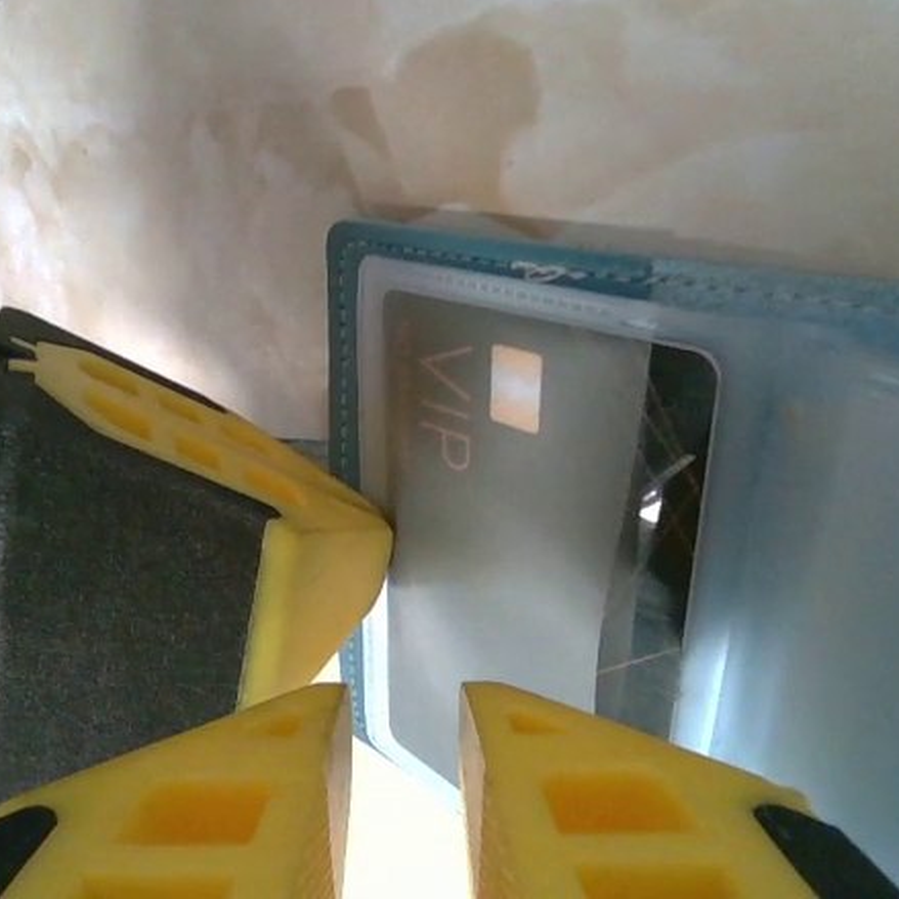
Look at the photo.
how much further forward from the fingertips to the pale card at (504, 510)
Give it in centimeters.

Close to 2.9 centimeters.

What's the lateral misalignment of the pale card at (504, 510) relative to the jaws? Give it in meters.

Estimate: 0.014 meters right.

